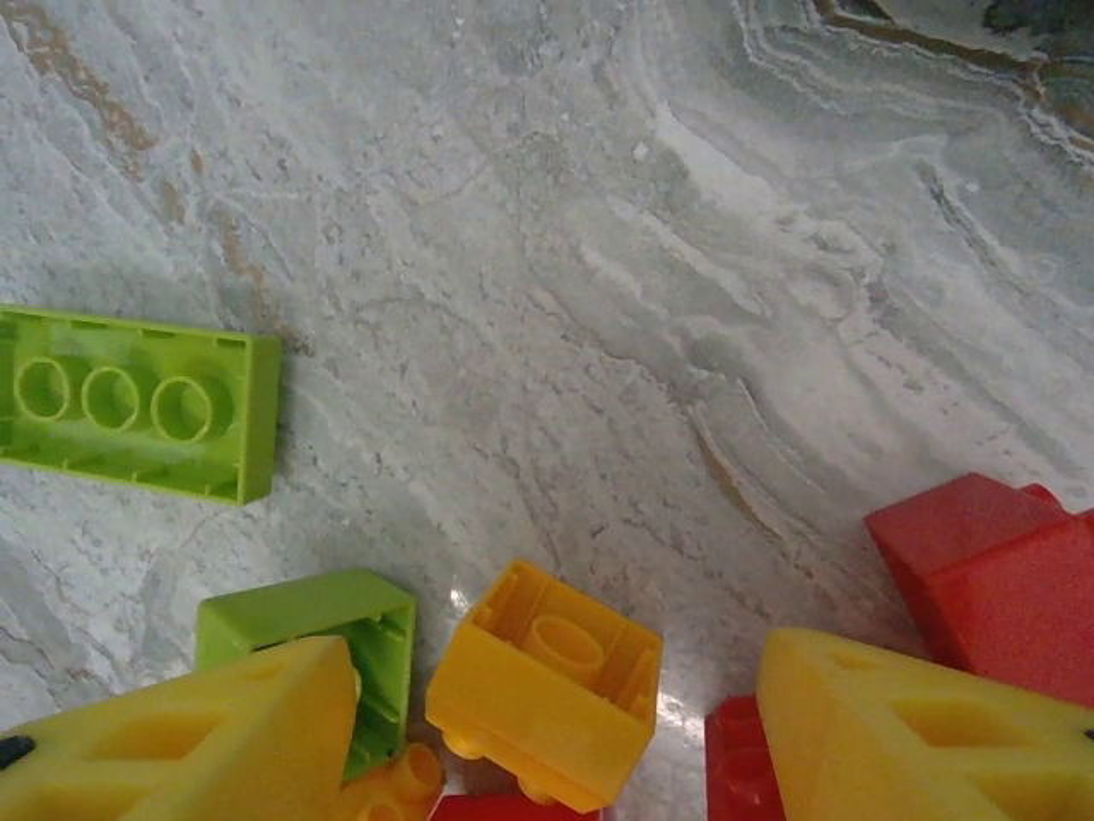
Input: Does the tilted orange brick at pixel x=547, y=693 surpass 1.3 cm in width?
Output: yes
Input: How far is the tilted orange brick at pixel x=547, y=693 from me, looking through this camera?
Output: 96 mm
